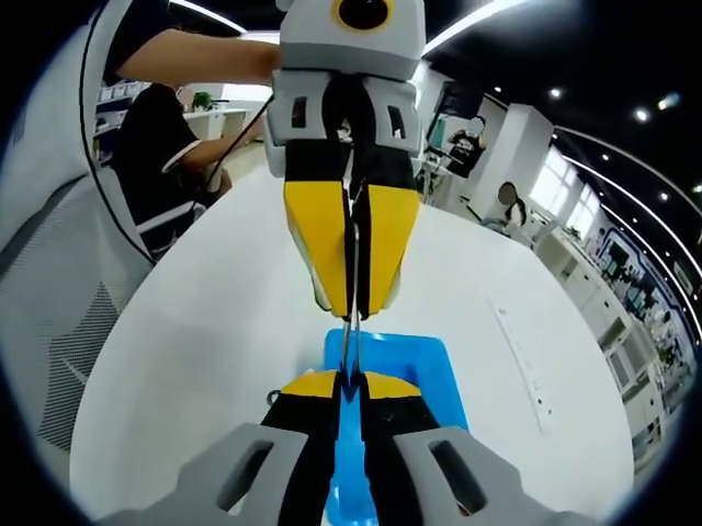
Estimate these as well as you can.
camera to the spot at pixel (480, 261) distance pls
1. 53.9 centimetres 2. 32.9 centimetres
1

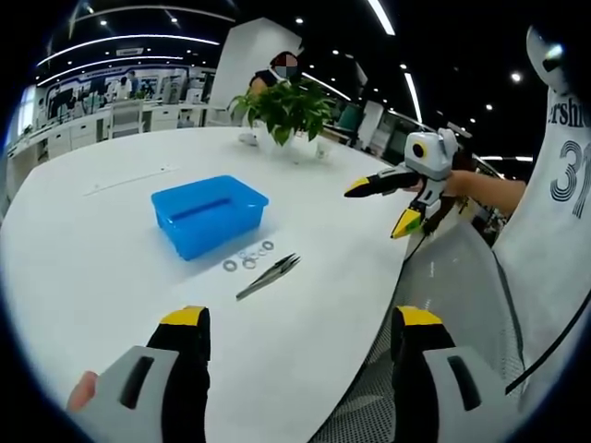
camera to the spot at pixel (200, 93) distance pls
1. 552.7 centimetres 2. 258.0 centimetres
2

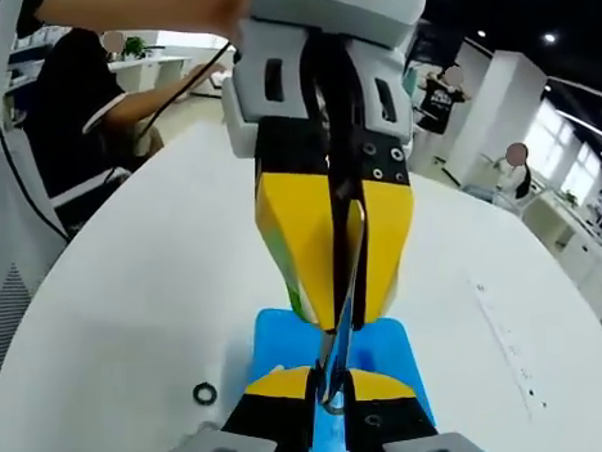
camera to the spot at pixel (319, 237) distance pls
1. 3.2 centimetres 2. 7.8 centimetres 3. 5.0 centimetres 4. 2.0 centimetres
2

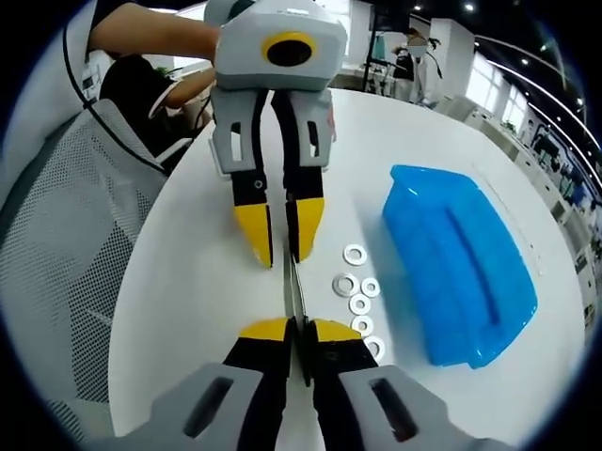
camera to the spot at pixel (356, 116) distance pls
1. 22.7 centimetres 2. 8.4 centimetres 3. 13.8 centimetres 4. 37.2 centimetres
4

